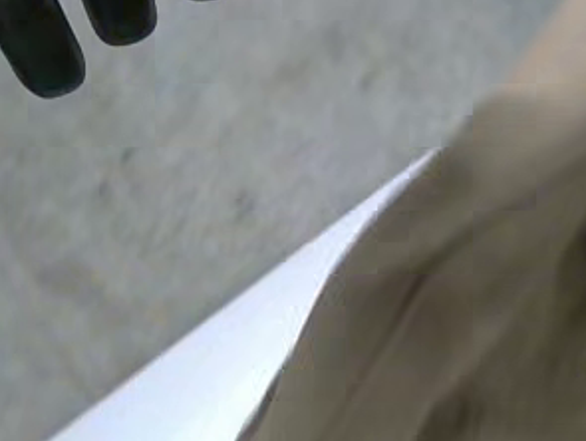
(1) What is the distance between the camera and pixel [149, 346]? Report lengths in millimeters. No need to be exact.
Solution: About 715 mm
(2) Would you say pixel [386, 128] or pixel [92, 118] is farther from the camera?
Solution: Pixel [386, 128]
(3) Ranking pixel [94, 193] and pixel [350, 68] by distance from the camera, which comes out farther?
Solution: Pixel [350, 68]
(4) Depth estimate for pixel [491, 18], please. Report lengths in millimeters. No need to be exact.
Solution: About 952 mm
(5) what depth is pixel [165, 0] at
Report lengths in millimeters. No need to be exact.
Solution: About 739 mm
